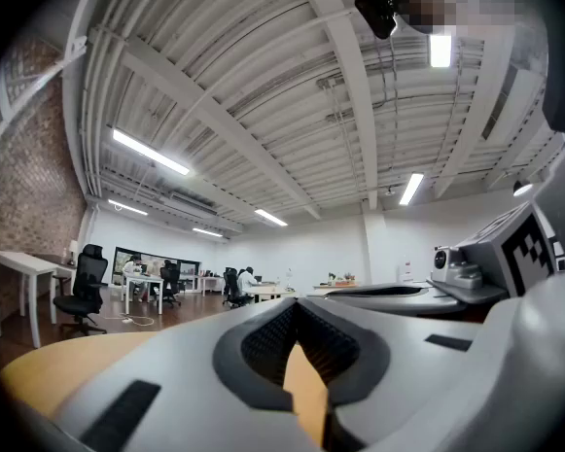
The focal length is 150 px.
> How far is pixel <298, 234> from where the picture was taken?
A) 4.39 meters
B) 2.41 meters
A
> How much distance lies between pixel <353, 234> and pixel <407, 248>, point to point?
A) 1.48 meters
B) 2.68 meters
A
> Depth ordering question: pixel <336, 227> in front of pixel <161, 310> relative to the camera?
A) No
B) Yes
A
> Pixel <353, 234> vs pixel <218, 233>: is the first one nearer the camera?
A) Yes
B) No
A
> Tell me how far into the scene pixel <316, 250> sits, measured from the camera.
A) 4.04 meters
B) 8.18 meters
A
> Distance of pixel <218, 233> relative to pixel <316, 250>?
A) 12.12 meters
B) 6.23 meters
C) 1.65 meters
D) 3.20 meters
D
